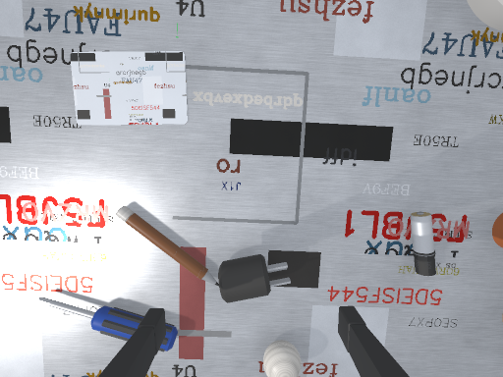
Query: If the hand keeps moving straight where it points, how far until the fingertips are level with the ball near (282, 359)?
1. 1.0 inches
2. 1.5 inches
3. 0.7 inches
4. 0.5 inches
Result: 2. 1.5 inches
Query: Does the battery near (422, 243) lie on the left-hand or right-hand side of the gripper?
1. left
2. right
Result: 2. right
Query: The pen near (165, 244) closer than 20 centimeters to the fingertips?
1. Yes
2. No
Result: 1. Yes
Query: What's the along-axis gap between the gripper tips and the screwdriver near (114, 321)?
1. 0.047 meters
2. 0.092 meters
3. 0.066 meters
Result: 1. 0.047 meters
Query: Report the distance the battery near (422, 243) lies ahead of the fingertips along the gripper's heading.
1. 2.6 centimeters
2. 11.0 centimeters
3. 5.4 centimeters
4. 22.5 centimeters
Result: 3. 5.4 centimeters
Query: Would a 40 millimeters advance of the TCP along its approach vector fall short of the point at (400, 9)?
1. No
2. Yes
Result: 2. Yes
